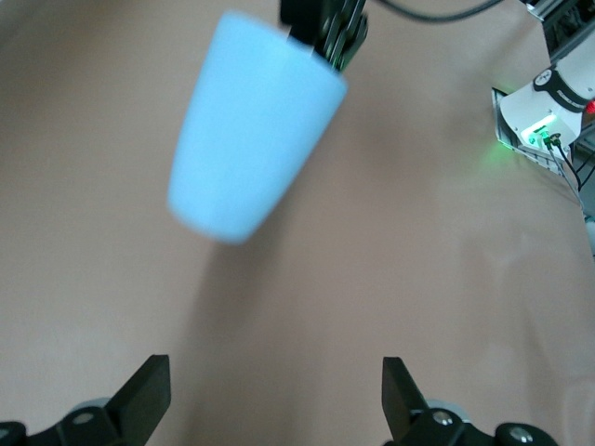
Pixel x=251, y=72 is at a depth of 217 mm.
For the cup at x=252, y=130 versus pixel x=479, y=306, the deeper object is pixel x=479, y=306.
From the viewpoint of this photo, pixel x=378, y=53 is 819 mm away.
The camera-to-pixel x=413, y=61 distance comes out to 864 mm.
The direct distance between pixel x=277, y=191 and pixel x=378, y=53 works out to 703 mm.
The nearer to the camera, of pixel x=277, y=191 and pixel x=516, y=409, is pixel x=277, y=191.
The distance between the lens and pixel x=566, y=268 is 769 mm.
